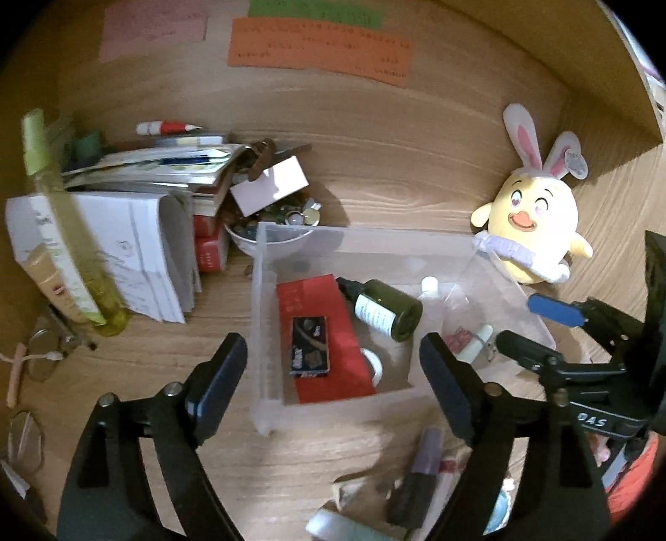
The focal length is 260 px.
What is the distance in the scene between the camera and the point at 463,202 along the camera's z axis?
38.6cm

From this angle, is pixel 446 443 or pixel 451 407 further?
pixel 446 443

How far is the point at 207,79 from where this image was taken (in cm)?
20.2

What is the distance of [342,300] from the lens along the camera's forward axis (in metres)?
0.226

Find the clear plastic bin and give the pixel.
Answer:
(266,290)

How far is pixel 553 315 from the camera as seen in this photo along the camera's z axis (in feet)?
0.532

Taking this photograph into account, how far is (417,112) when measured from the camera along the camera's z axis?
273 millimetres

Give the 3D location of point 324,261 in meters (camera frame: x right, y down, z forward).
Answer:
(-0.009, -0.009, 0.261)

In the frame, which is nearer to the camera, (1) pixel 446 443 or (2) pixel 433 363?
(2) pixel 433 363

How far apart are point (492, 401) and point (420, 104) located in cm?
32.9

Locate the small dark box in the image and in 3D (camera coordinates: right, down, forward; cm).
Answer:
(309, 352), at (-1.7, 5.9, 18.1)

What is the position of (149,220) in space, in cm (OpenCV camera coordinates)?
(-12.4, -3.3, 14.0)

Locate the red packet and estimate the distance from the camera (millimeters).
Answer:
(346,361), 186 millimeters

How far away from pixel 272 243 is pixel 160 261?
105mm

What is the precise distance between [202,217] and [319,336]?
0.146 meters

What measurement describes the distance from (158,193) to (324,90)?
211mm

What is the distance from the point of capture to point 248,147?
25.2 cm

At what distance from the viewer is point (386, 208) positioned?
369mm

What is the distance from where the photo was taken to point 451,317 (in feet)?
0.904

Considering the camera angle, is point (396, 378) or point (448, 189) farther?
point (448, 189)
